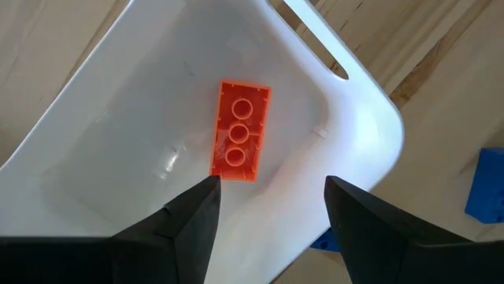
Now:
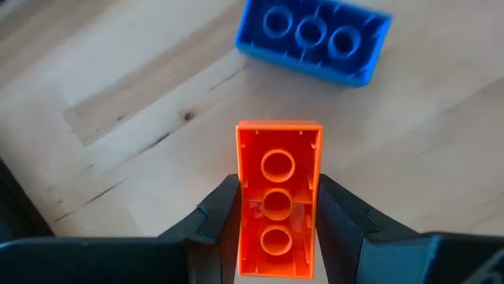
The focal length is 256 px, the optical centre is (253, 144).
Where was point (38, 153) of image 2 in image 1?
out of view
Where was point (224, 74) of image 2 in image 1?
out of view
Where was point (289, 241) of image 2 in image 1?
moved
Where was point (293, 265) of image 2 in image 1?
moved
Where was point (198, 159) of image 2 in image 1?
out of view
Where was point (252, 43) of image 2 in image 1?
out of view
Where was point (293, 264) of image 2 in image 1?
moved
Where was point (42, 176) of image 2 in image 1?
out of view
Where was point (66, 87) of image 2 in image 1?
out of view
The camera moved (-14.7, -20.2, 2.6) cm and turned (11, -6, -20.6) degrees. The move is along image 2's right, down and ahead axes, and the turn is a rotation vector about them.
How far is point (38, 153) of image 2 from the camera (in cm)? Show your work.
Same point in image 1: out of view, so can't triangulate
Depth ≈ 15.0 cm
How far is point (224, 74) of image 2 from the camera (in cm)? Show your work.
Same point in image 1: out of view, so can't triangulate
Depth ≈ 13.9 cm
